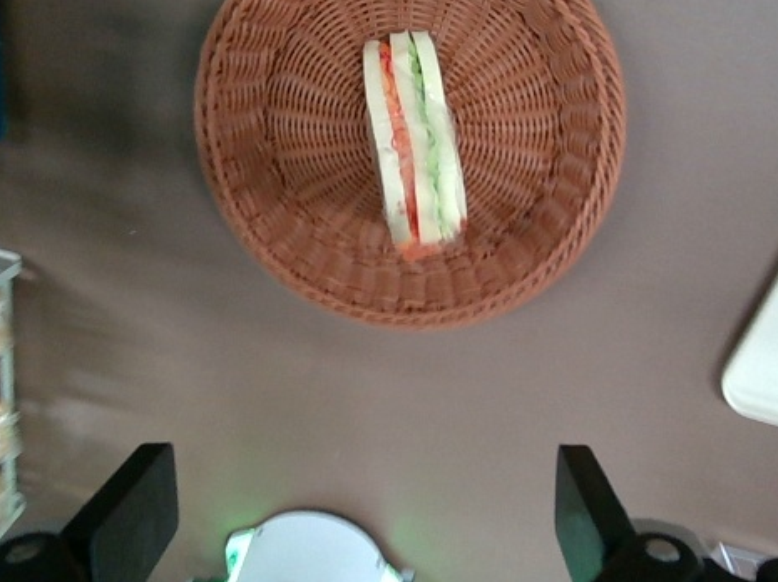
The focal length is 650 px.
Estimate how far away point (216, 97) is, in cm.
44.8
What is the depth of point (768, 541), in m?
0.617
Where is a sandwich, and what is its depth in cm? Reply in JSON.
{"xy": [415, 137], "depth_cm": 40.6}
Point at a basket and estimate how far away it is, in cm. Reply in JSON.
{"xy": [551, 37], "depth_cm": 43.1}
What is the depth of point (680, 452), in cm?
58.6
